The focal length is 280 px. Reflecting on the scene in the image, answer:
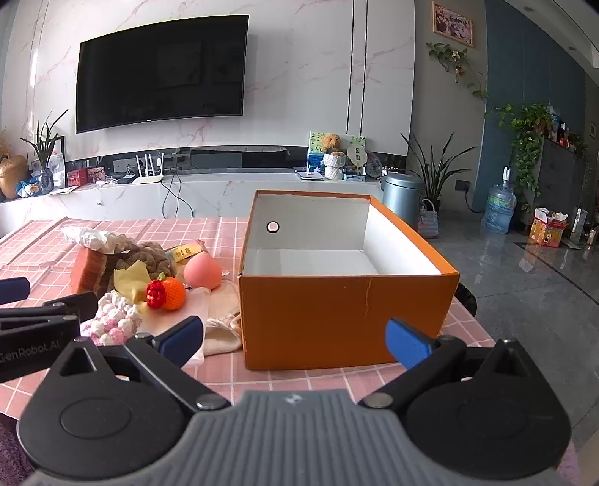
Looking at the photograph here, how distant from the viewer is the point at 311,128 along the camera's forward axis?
5.691 ft

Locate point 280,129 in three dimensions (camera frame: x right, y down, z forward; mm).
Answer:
(-119, -723, 1712)

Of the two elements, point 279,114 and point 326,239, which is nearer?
point 326,239

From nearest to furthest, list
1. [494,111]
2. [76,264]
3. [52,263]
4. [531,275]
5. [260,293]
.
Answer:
[260,293] → [76,264] → [52,263] → [531,275] → [494,111]

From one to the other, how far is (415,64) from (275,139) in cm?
116.6

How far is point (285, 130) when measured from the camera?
1718 mm

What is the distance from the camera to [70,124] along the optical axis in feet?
4.63

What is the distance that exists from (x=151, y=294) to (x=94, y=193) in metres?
1.62

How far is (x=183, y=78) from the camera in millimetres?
1393

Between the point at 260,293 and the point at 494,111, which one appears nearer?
the point at 260,293

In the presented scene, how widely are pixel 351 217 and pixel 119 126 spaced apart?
180.3cm

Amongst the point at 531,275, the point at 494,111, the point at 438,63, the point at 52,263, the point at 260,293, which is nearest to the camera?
the point at 260,293

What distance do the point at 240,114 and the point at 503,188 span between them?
2094 millimetres

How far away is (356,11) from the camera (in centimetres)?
140.9

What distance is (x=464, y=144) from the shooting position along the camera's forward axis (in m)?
1.91

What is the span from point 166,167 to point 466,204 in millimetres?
2339

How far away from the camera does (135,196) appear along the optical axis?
1.48m

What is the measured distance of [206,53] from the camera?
135.0cm

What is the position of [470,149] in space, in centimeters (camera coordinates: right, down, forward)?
(141.1, -77.9, 195.1)

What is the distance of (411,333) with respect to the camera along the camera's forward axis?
0.11 metres

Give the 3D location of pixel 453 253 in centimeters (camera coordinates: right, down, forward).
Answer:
(94.0, 5.9, 155.7)

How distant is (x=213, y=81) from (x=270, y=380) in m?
1.68

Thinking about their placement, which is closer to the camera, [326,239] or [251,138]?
[326,239]
